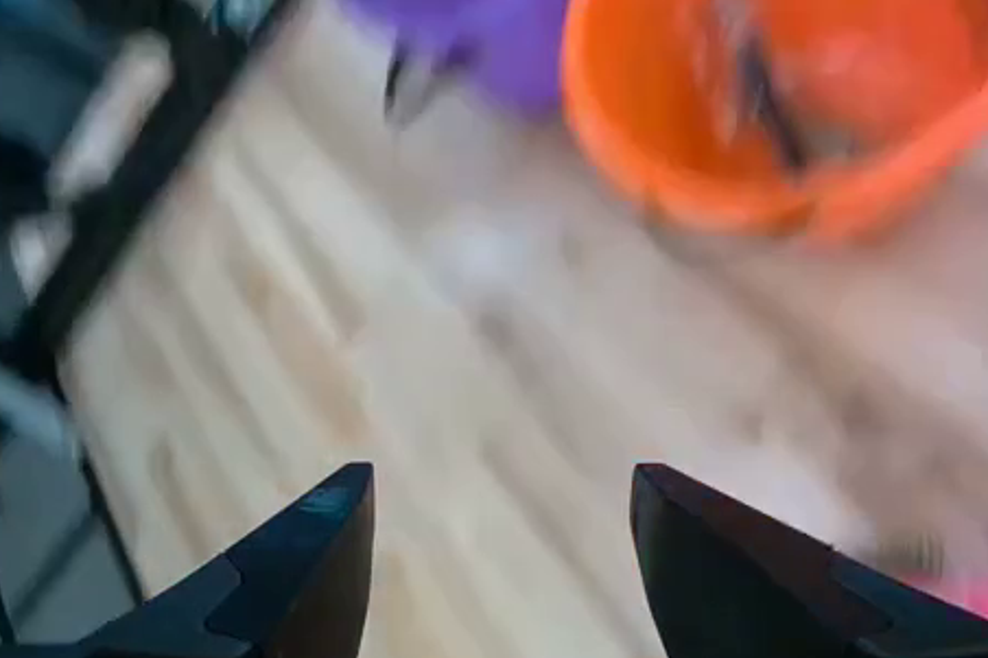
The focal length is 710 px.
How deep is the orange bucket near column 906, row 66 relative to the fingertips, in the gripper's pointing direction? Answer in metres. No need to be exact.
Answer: 0.26 metres
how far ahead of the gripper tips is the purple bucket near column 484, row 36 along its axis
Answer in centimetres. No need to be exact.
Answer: 28 centimetres
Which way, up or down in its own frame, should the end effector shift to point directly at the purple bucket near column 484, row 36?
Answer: up
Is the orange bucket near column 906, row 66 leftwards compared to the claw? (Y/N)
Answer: N
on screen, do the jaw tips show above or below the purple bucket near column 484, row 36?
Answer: below
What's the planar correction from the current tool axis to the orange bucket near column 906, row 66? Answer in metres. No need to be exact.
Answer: right 0.20 metres; up 0.08 metres
